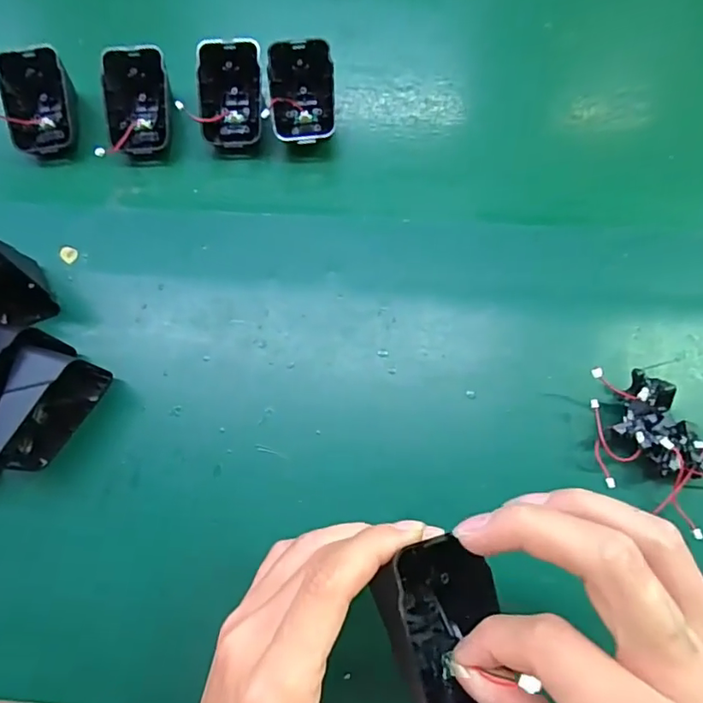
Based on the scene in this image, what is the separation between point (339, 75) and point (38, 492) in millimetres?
353

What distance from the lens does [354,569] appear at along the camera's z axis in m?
0.195

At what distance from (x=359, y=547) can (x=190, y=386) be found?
0.166 m

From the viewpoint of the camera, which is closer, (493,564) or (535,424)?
(493,564)

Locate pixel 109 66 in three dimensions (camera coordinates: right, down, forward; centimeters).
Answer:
(-16.8, -19.9, 36.4)

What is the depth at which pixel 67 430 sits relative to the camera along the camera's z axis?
12.41 inches

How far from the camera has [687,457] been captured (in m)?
0.277

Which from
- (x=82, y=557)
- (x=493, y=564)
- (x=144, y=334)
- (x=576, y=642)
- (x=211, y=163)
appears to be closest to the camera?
(x=576, y=642)

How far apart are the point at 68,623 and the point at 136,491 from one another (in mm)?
74

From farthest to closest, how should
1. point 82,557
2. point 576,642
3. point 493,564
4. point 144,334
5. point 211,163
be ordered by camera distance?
point 211,163, point 144,334, point 82,557, point 493,564, point 576,642

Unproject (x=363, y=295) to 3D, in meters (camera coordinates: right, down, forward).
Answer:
(0.008, -0.035, 0.331)

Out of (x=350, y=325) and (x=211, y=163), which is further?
(x=211, y=163)

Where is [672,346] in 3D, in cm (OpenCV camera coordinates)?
(19.5, -0.3, 31.8)

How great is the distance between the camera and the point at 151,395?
31.9cm

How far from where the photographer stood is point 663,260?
334 mm

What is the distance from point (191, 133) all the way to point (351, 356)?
0.705 ft

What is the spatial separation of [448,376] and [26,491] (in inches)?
10.14

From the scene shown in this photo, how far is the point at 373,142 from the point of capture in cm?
37.6

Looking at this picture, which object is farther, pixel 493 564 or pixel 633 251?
pixel 633 251

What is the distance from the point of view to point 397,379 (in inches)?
12.49

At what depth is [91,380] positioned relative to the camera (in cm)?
32.1

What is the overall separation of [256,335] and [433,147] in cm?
18.5

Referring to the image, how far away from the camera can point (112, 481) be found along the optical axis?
0.305 meters
